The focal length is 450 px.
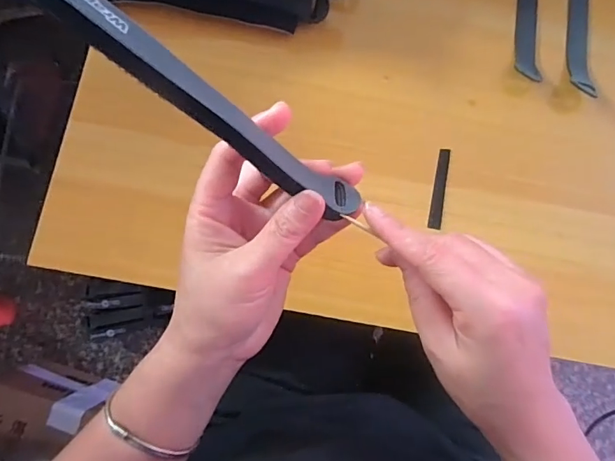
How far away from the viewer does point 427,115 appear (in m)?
0.390

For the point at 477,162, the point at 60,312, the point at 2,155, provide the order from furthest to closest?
the point at 60,312, the point at 2,155, the point at 477,162

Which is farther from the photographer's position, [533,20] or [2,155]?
[2,155]

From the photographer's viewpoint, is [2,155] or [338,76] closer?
[338,76]

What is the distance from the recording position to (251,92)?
0.425m

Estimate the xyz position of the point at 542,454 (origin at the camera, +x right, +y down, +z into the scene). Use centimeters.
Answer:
(12.3, 11.7, 23.5)

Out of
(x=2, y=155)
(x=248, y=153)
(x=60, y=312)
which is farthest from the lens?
(x=60, y=312)

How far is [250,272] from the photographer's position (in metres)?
0.224

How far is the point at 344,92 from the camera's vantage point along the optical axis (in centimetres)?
41.9

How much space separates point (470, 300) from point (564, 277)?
0.251 m

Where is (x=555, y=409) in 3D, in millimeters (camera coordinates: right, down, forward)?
(133, 96, 239)

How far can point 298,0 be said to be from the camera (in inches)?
15.20

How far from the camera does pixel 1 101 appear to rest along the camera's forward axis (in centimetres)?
75.0

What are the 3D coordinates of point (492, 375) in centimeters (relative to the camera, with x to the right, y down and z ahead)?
(9.0, 7.0, 21.7)

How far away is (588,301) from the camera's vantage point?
15.72 inches

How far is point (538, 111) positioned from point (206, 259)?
34.2 cm

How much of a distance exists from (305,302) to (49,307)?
660 mm

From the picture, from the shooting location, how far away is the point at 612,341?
389mm

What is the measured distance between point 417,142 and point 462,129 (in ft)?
0.135

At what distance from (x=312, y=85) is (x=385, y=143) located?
91 mm

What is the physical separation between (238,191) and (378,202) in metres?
0.178

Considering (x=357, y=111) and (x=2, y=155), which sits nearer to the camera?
(x=357, y=111)

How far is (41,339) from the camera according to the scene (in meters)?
0.839
